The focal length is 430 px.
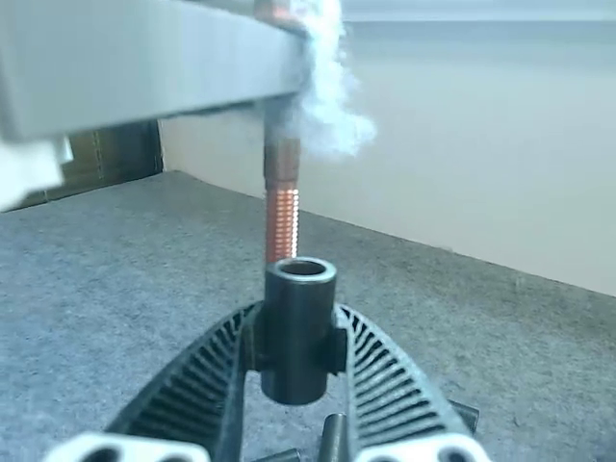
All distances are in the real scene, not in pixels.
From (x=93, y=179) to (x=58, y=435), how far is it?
0.531 meters

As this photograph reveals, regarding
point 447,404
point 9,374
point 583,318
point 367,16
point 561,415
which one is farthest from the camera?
point 367,16

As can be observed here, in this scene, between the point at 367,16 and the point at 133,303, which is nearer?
the point at 133,303

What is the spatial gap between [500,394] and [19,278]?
455 mm

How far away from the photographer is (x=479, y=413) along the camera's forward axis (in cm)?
28.8

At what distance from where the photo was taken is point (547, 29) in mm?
385

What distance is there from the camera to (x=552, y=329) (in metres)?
0.372

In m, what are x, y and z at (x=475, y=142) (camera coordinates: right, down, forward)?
(0.164, -0.093, 0.454)

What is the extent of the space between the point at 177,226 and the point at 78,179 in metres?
0.249

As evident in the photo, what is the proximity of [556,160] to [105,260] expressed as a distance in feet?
1.557

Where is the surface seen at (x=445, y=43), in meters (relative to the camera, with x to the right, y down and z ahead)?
(0.127, -0.190, 0.441)

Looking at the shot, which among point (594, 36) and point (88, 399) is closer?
point (88, 399)

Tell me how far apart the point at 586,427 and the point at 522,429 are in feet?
0.141

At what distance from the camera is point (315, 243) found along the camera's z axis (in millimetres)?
520

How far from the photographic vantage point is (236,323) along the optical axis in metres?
0.116

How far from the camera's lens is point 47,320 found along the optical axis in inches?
14.84

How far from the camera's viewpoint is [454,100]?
453 millimetres

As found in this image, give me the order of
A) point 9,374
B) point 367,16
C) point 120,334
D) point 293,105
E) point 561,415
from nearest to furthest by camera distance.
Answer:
point 293,105 < point 561,415 < point 9,374 < point 120,334 < point 367,16

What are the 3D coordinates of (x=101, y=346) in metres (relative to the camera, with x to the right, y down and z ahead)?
(-0.172, 0.091, 0.345)

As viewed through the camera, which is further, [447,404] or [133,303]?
[133,303]

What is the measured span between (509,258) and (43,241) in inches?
21.12

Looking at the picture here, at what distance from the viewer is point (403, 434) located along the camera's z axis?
7.9 cm

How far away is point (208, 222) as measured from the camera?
1.880 ft
